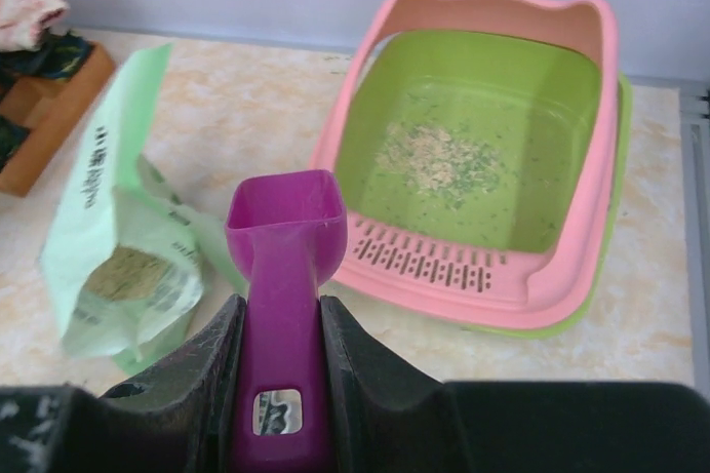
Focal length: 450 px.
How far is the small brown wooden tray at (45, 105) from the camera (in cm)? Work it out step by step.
Real span ≈ 11.0 cm
Edge pixels: (7, 94), (66, 137)
Span in pixels = √((66 - 7)² + (137 - 94)²) = 73 px
Depth = focal length × real span / span in pixels = 450 × 11.0 / 73 = 67.8 cm
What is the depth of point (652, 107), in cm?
54.6
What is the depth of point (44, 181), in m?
0.633
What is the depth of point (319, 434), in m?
0.100
